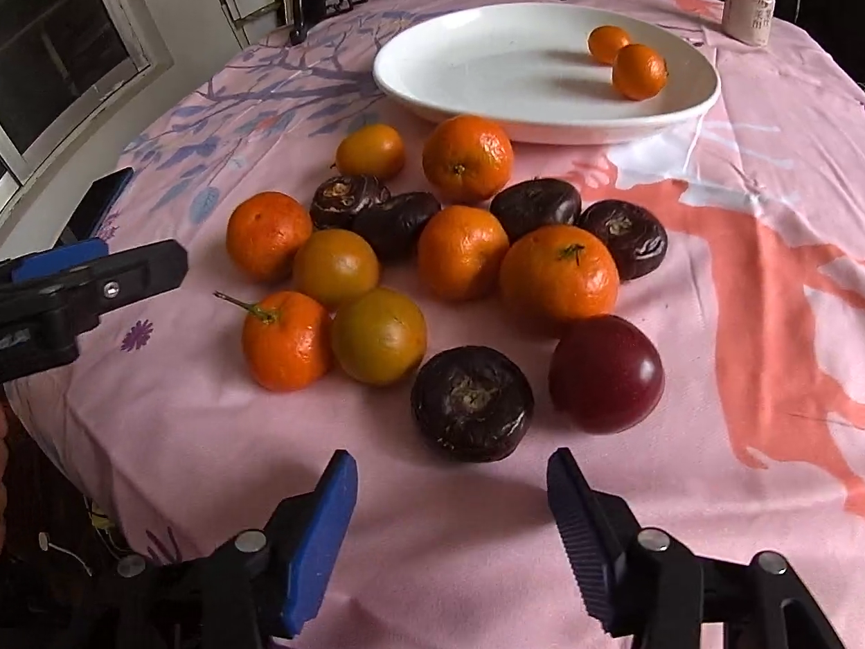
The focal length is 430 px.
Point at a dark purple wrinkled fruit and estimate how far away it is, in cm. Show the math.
Pixel: (471, 399)
Edges: (425, 364), (521, 440)
Apparent span = sqrt((521 - 425)^2 + (440 - 364)^2) = 122 px
Real span ≈ 4.1 cm
Distance = focal length * real span / apparent span = 430 * 4.1 / 122 = 14.5 cm
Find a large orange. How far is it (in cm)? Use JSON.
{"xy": [467, 152], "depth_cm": 18.7}
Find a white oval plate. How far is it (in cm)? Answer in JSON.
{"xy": [518, 65], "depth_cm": 28.5}
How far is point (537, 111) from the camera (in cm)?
24.4
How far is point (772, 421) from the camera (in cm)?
13.1
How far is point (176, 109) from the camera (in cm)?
39.9
